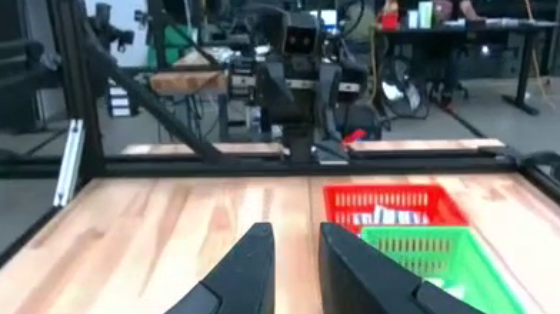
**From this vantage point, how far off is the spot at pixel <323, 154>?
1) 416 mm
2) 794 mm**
2)

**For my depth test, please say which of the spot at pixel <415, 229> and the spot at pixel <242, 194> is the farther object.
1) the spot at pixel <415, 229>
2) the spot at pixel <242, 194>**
2)

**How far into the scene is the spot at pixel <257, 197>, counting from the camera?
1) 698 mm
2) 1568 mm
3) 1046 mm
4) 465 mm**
1)

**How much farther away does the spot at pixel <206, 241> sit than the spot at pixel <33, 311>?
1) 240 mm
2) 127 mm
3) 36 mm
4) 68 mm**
2)

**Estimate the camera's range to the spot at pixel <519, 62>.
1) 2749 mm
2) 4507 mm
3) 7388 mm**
2)

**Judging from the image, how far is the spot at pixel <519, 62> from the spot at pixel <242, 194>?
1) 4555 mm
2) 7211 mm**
1)

